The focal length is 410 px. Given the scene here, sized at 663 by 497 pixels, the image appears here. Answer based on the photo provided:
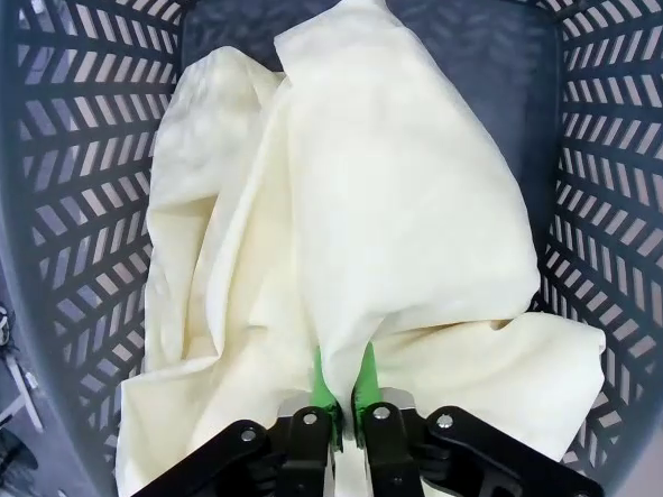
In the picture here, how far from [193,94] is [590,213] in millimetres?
187

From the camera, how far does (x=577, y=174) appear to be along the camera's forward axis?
0.17 metres

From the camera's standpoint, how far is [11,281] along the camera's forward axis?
10.5 cm

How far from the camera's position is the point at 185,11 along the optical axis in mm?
178

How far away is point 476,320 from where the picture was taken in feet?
0.45

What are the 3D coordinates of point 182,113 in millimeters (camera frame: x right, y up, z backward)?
(-67, 60, -167)

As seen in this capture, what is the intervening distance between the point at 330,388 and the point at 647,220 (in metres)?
0.13

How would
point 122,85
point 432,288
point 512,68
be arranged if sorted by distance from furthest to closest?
point 512,68 > point 122,85 > point 432,288

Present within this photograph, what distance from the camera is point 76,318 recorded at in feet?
0.44

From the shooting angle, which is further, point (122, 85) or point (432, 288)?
point (122, 85)

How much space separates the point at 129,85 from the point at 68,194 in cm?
6.1

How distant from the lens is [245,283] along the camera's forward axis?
5.54 inches

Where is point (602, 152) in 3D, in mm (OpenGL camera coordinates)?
(117, 42, -145)

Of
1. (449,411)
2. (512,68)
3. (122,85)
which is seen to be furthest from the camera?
(512,68)

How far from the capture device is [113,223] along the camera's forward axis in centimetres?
15.8

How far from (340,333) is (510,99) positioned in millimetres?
148

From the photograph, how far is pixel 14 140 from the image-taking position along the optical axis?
0.10 metres

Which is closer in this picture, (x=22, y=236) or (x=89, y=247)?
(x=22, y=236)

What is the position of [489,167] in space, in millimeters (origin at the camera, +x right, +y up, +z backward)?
(54, 28, -130)

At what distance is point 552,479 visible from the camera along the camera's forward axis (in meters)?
0.07

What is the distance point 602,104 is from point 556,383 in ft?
0.39

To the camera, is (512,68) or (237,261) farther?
(512,68)

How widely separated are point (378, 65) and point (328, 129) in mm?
30
